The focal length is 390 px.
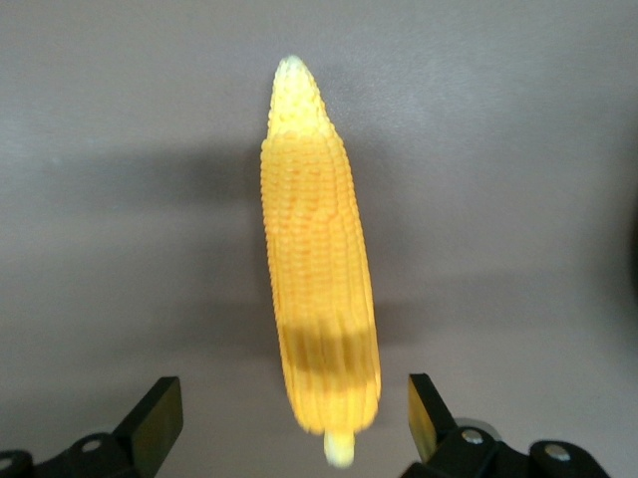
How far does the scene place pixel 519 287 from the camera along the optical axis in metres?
0.217

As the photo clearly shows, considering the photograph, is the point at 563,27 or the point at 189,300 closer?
the point at 563,27

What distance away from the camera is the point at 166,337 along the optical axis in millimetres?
229

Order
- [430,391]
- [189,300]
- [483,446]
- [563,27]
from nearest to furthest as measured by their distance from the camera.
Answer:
1. [483,446]
2. [430,391]
3. [563,27]
4. [189,300]

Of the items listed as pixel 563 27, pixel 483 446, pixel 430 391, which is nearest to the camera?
pixel 483 446

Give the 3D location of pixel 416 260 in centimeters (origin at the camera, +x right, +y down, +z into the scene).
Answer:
(5.2, 1.1, 21.4)

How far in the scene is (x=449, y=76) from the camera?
18.8 centimetres

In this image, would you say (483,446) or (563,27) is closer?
(483,446)

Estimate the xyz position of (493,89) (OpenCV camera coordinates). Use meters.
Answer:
(0.085, -0.075, 0.189)

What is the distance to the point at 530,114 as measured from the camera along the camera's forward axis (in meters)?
0.192

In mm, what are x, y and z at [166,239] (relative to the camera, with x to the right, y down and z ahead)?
(-85, -1, 212)

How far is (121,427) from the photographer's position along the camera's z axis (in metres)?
0.114

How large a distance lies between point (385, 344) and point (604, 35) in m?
0.191

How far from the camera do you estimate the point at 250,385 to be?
0.776 ft

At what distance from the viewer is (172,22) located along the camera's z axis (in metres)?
0.183

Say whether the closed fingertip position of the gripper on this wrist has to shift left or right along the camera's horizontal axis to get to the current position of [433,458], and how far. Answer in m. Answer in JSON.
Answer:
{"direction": "right", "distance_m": 0.038}

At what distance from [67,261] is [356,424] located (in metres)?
0.182

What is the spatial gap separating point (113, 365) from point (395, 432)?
7.12 inches

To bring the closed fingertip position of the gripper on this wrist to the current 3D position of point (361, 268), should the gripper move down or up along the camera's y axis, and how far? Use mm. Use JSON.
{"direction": "up", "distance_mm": 47}

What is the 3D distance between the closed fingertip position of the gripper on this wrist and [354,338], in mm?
32

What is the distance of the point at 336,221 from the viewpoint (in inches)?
6.56

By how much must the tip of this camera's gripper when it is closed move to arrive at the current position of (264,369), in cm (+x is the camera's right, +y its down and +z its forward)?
(-2.4, 1.9, 7.0)

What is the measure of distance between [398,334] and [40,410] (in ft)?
0.759

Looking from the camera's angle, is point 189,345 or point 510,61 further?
point 189,345

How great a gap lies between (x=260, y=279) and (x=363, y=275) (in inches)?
2.62

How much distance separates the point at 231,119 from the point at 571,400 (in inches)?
10.24

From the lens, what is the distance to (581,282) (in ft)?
0.706
